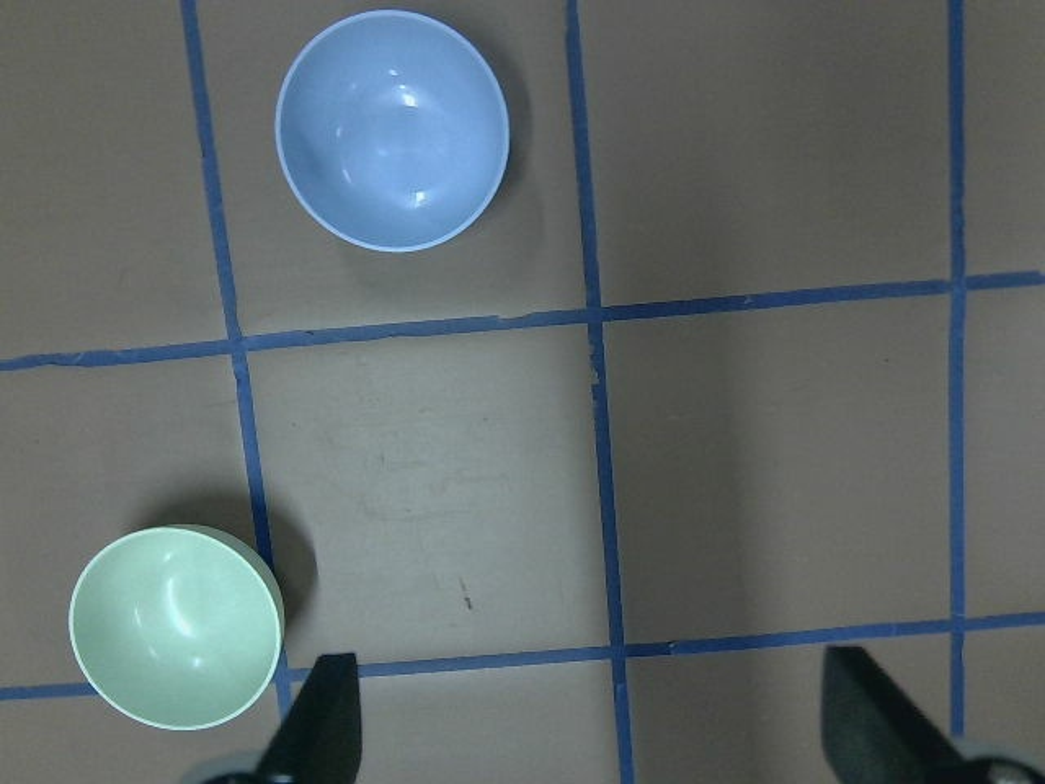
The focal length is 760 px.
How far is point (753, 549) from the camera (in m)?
0.529
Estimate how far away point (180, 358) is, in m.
0.512
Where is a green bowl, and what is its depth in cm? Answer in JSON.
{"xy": [175, 608], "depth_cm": 52.8}
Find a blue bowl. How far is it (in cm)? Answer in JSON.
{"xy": [389, 110], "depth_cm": 47.5}
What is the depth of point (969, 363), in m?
0.509
